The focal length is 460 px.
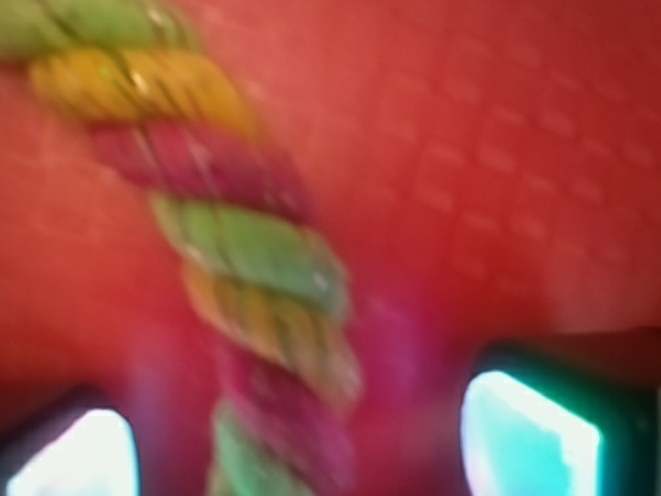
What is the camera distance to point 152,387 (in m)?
0.06

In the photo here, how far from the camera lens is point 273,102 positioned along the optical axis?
6.3cm

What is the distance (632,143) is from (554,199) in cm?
1.8

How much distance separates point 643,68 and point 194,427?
0.09 metres

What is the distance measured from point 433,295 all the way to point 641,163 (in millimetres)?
43

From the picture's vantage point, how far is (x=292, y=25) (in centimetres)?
6.3

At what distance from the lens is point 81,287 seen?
5.9 centimetres

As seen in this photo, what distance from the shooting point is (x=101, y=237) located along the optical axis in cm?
5.9

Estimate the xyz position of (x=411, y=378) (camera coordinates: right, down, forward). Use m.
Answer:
(0.012, 0.020, 0.069)

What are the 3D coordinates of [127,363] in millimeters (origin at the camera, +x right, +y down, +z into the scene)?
(-28, 16, 61)

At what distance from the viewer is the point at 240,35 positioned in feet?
0.20

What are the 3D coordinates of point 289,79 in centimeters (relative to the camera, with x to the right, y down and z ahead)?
(-0.6, -2.4, 6.3)

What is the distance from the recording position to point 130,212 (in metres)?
0.06

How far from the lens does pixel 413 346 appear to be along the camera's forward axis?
68 mm

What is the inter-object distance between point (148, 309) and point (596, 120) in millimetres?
75

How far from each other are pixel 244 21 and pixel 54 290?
4.5 cm

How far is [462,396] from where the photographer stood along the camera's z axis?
0.07 meters
